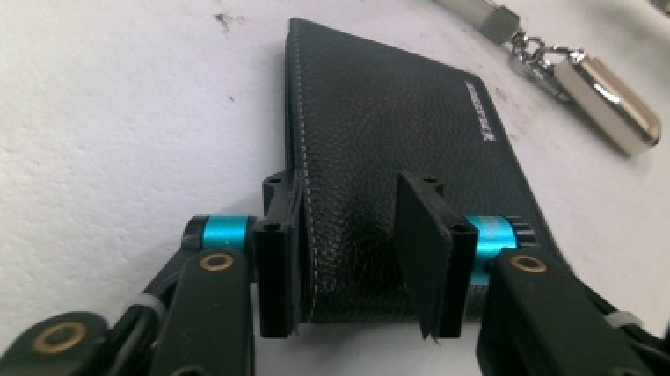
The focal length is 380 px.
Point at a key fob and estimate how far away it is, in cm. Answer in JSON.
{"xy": [609, 101], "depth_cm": 20.3}
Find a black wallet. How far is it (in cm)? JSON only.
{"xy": [391, 113], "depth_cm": 13.2}
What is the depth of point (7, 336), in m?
0.08
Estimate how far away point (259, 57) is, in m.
0.15
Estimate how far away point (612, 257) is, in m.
0.16
